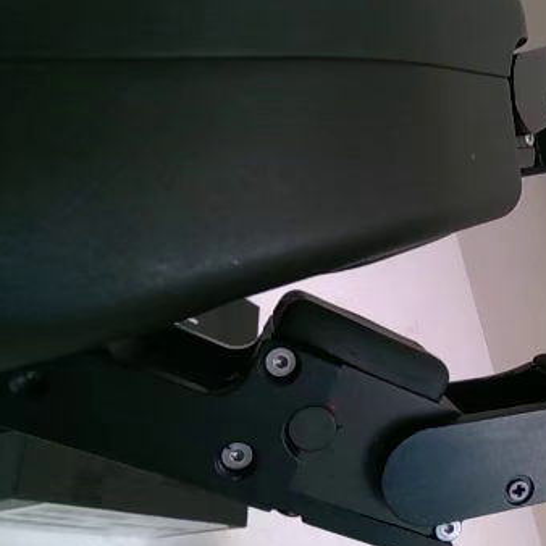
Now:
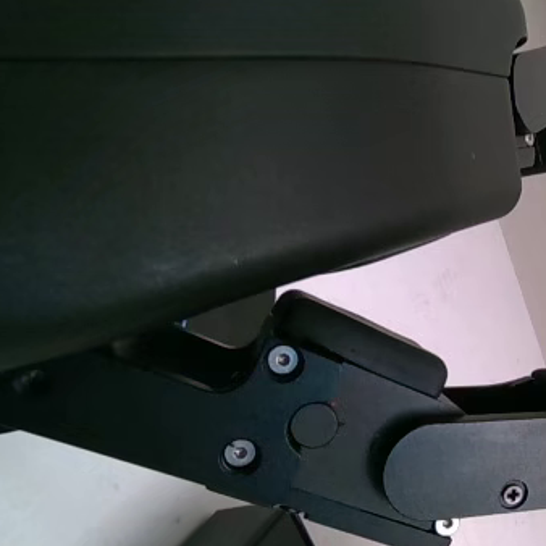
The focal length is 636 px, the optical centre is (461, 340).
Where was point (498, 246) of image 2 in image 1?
[465, 294]
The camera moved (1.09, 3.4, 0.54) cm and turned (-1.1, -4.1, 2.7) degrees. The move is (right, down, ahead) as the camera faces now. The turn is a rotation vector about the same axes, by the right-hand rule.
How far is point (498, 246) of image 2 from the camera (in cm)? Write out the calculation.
Match in image 1: (465, 294)
Lens distortion: small
Corrected for the turn = (465, 294) rotated by (1.1, 4.1, -2.7) degrees = (508, 280)
Disparity in y = 280 - 246 = 34 px
Pixels from centre = 280 - 340 = -60 px
Depth = (focal length * move down - pixels from centre * move ahead) / disparity = (636 * 3.4 - (-60) * 0.54) / 34 = (2162.4 - (-32.4)) / 34 = 2194.8 / 34 = 64.6 cm
